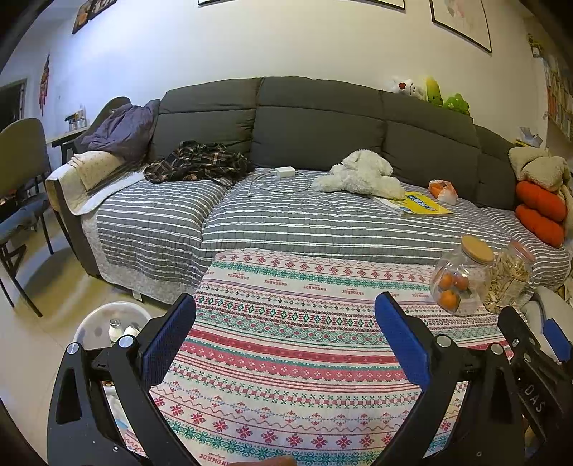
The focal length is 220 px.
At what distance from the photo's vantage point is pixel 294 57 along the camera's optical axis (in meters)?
0.873

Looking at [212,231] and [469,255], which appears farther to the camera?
[212,231]

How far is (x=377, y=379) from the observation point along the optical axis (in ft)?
0.773

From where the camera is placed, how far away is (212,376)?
233 mm

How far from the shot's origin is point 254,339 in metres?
0.294

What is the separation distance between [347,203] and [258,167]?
1.603ft

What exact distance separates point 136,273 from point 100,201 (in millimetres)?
276

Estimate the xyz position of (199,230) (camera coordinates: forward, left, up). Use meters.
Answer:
(0.507, 0.211, 0.009)

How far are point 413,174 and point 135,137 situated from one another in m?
1.271

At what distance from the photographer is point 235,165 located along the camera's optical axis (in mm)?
777

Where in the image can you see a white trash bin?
[96, 323]

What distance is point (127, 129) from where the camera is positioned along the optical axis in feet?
2.465

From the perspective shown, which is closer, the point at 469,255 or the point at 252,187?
the point at 469,255

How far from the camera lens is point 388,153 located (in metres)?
0.849

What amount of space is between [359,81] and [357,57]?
0.494 ft

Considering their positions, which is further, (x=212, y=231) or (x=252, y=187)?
(x=252, y=187)

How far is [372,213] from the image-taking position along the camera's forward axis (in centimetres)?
51.9

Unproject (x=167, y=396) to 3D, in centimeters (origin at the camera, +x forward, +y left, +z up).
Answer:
(19.4, 15.2, -20.6)
